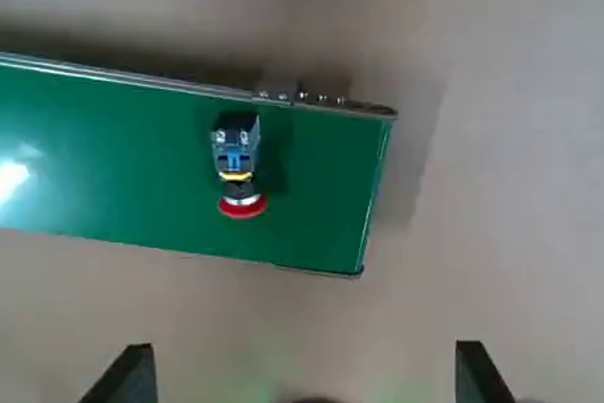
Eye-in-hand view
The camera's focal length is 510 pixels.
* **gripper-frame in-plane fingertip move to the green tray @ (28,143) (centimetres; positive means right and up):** [-24.3, 4.2]
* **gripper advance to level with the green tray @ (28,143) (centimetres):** 26.2
